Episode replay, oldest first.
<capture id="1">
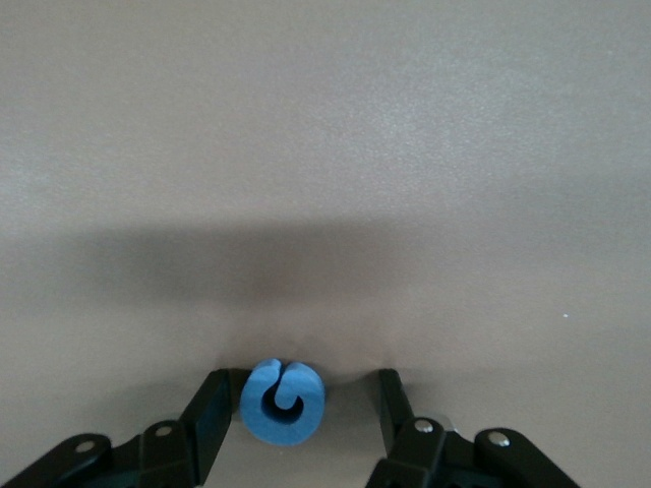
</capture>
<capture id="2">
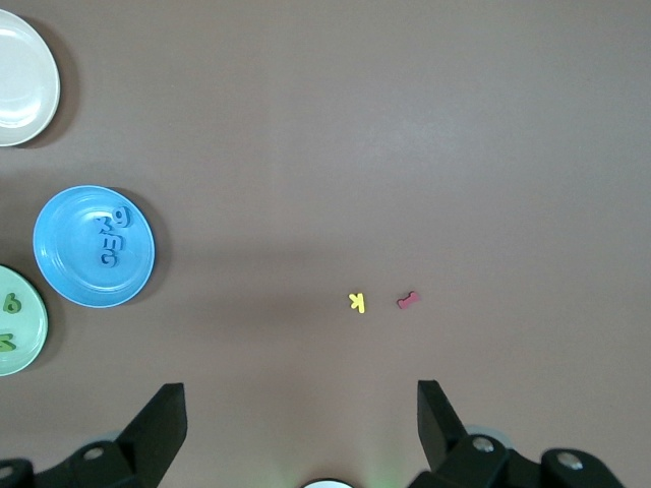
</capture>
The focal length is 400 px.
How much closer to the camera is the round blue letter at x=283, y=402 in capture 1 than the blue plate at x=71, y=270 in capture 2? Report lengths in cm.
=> 49.9 cm
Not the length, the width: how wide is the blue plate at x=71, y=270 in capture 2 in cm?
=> about 19.6 cm
